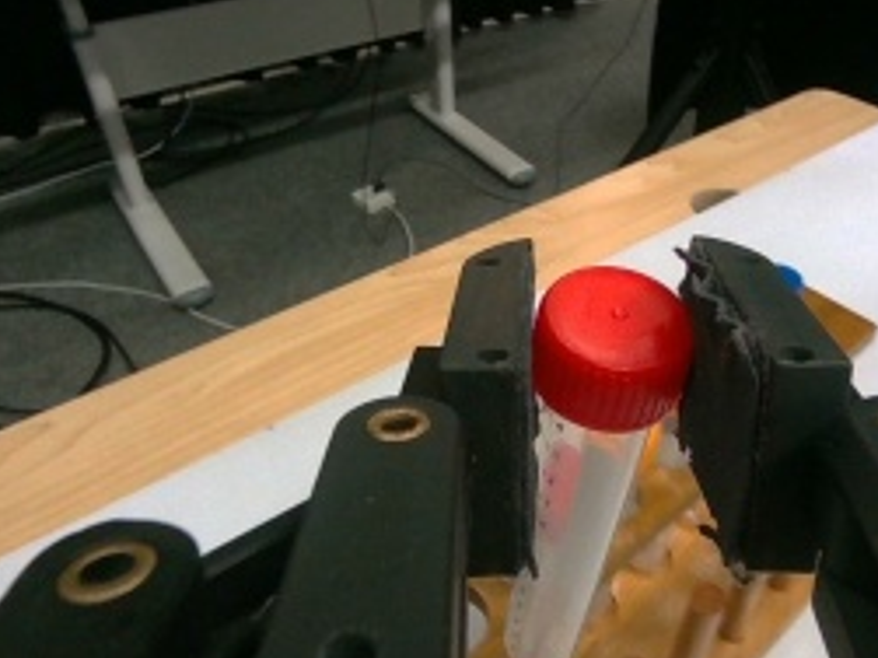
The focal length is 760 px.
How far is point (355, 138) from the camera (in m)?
1.901
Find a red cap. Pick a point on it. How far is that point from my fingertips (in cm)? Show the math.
Where the fingertips would meet: at (602, 331), depth ≈ 11.4 cm
Red cap: at (613, 330), depth ≈ 9.5 cm
Forward = object depth - fingertip depth = 9.5 - 11.4 = -1.9 cm
Right of the fingertips ≈ 0.0 cm
Down from the fingertips ≈ -0.1 cm
Distance = sqrt(forward^2 + right^2 + down^2) = sqrt((-1.9)^2 + 0.0^2 + (-0.1)^2) = 1.9 cm
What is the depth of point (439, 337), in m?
0.436
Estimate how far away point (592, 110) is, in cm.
206.4
